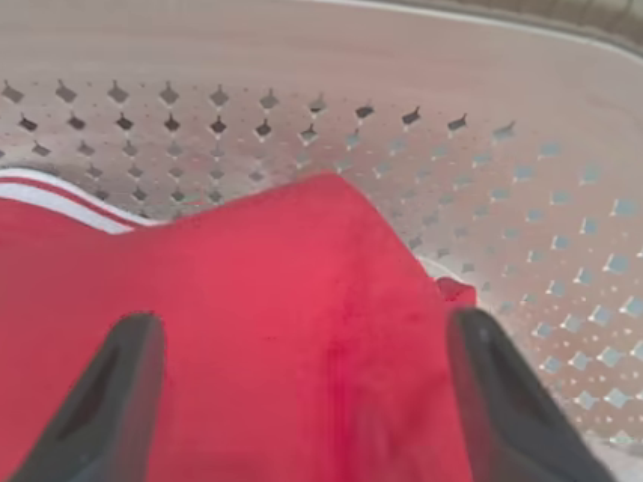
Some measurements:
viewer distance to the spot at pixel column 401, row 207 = 181 millimetres.
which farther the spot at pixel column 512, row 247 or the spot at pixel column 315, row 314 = The spot at pixel column 512, row 247.
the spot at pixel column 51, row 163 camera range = 160 millimetres.
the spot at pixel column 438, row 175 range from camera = 165 millimetres.
